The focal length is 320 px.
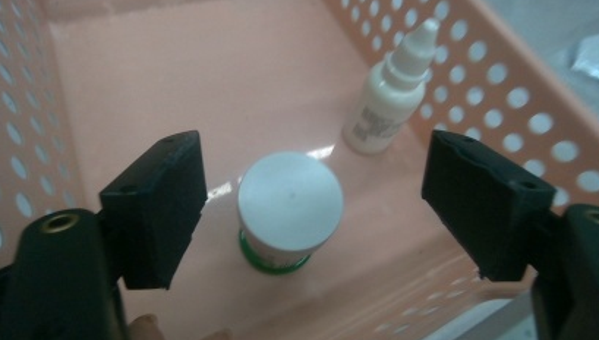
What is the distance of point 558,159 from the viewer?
0.446 feet

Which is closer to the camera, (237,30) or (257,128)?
(257,128)

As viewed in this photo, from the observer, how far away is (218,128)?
19.2cm

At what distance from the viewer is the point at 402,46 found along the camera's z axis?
14.0cm

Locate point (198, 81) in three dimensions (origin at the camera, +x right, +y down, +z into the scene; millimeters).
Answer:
(-65, -57, 205)

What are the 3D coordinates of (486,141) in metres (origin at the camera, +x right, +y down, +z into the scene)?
(0.097, -0.015, 0.164)

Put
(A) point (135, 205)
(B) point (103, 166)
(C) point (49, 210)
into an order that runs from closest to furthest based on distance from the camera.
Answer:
(A) point (135, 205), (C) point (49, 210), (B) point (103, 166)

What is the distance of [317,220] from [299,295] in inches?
2.28

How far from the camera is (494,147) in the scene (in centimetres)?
16.1

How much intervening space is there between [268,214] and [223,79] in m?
0.12

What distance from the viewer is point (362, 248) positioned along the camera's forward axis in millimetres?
172

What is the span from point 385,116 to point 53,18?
0.22 metres

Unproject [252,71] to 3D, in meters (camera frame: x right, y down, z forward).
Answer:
(-0.032, -0.067, 0.216)

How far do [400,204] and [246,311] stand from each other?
0.340ft

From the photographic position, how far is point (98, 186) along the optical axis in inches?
6.49

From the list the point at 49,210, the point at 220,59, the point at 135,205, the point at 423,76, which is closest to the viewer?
the point at 135,205

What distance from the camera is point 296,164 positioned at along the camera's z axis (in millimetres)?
128

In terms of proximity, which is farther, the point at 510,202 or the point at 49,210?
the point at 49,210

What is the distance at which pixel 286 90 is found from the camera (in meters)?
0.21

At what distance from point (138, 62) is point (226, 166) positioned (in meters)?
0.10

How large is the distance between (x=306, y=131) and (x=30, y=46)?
154mm

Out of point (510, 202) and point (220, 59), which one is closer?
point (510, 202)

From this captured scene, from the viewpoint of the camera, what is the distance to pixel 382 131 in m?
0.17
